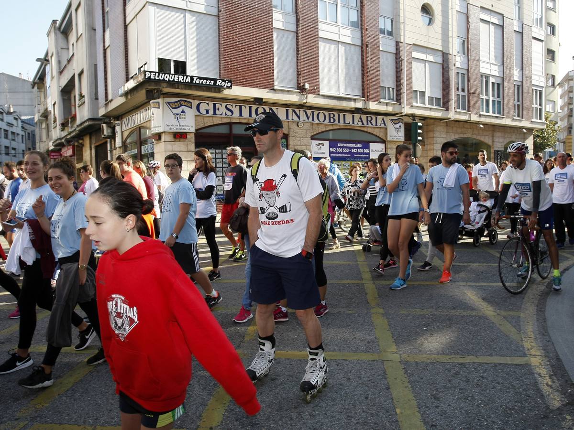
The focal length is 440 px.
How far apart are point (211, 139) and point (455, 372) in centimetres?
1428

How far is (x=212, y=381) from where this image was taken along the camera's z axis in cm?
332

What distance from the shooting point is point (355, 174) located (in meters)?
11.3

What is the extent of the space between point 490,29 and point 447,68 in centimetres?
481

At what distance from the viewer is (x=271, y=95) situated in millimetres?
16993

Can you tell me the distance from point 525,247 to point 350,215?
16.0ft

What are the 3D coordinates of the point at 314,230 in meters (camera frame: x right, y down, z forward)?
(0.19, 0.10, 3.00)

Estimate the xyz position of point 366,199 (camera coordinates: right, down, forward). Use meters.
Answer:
(1.81, -0.35, 10.00)

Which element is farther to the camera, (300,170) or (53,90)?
(53,90)

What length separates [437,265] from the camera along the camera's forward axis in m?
7.27

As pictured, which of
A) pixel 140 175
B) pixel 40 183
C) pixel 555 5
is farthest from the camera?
pixel 555 5

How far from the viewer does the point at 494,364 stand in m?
3.49

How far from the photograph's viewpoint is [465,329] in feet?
14.0

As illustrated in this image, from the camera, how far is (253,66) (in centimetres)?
1672

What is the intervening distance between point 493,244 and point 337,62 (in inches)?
483

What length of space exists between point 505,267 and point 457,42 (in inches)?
824

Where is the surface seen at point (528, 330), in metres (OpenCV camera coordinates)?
(2.35, 1.12, 4.25)

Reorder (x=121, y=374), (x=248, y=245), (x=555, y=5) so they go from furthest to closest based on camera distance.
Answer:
(x=555, y=5) > (x=248, y=245) > (x=121, y=374)

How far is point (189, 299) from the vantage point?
5.66ft

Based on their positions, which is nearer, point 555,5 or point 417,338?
point 417,338

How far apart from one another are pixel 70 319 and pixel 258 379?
1.39 meters

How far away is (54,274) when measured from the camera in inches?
151
